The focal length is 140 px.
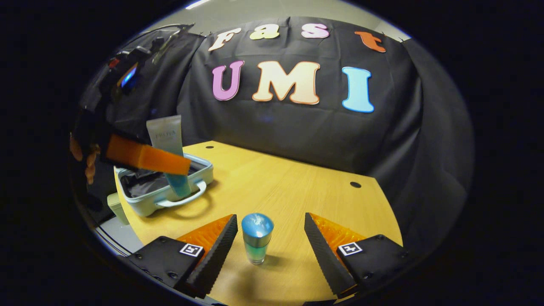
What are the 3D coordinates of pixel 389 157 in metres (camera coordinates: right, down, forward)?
(0.718, 0.010, 0.605)

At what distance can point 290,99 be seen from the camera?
2.299 feet

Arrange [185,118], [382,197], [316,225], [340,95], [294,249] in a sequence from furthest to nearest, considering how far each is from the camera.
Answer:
1. [185,118]
2. [340,95]
3. [382,197]
4. [294,249]
5. [316,225]

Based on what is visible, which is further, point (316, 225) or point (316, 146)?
point (316, 146)

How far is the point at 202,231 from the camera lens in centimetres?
9.9

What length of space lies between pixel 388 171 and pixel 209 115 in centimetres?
129.2

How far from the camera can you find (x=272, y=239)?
26.9 cm

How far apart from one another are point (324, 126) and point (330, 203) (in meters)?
0.46

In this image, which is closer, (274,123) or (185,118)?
(274,123)

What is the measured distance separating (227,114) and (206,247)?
88.8cm

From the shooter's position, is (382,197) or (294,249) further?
(382,197)

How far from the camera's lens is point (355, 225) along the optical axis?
0.31 meters

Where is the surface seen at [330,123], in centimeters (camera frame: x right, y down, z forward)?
(31.3, -20.1, 67.0)

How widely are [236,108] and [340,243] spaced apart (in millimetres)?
886

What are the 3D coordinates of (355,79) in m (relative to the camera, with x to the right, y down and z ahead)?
(0.472, -0.493, 0.544)

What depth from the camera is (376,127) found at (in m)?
0.58

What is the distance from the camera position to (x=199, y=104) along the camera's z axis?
88.3cm

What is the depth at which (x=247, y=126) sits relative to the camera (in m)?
0.82

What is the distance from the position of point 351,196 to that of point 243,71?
3.243 ft

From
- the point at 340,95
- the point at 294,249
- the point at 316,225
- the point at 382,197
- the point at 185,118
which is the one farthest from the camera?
the point at 185,118

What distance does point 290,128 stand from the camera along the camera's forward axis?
74.7 centimetres

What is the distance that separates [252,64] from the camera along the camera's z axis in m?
0.68

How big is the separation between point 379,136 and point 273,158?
2.081ft
